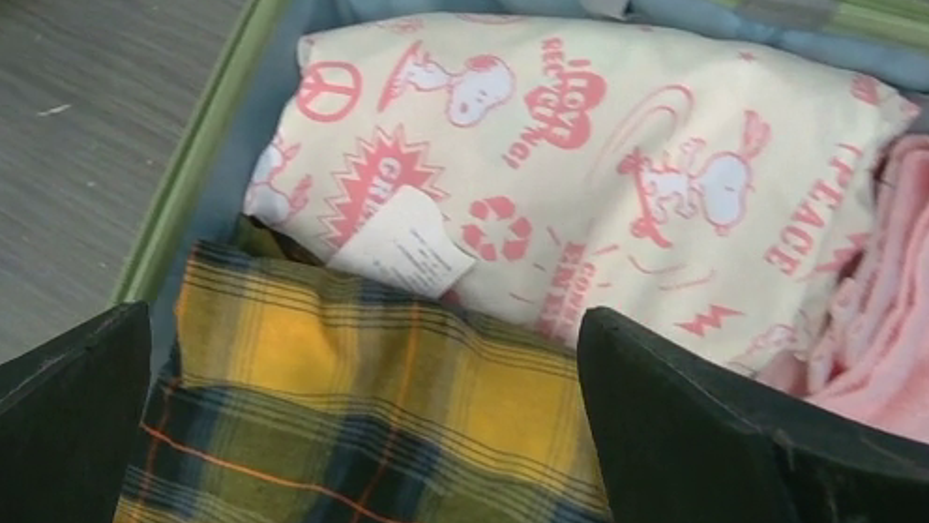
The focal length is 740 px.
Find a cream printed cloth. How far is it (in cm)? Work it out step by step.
Position in the image: (675, 179)
Endpoints: (279, 122), (870, 233)
Apparent size = √((870 − 279)² + (233 − 122)²) = 601 px
Real size ≈ 24.6 cm
Depth = focal length × real size ÷ apparent size = 740 × 24.6 ÷ 601 = 30.3 cm
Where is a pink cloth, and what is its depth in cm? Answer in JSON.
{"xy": [896, 360], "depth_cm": 29.0}
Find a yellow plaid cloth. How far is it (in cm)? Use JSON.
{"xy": [364, 495], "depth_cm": 31.2}
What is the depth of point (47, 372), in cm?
10.5
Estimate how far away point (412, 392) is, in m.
0.31
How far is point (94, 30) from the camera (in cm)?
49.1
